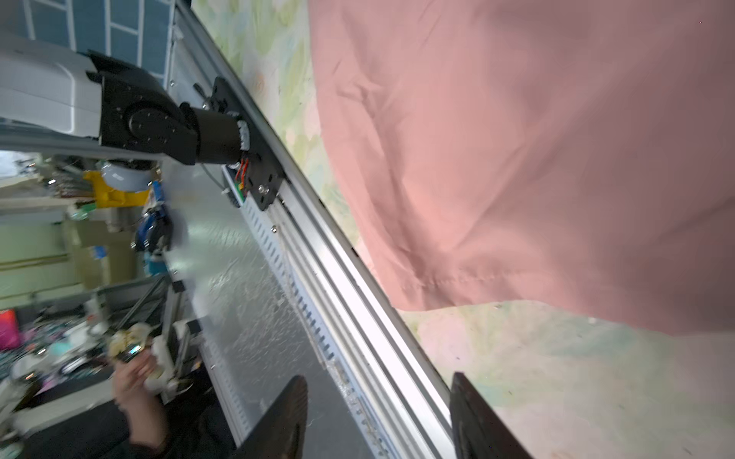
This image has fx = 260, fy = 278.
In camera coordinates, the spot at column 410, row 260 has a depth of 9 in.
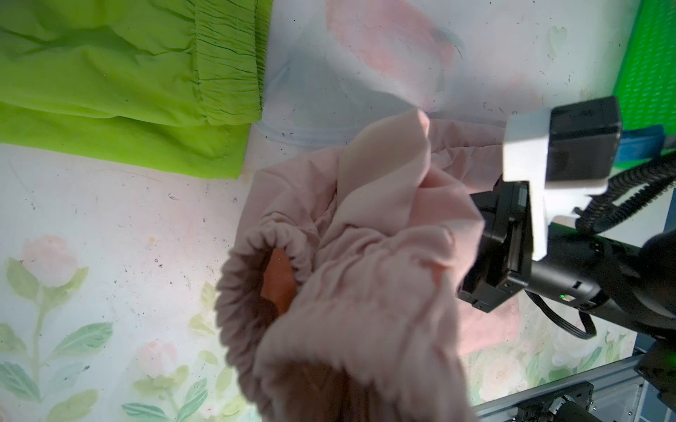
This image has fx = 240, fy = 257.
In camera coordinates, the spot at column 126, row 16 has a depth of 7 in.
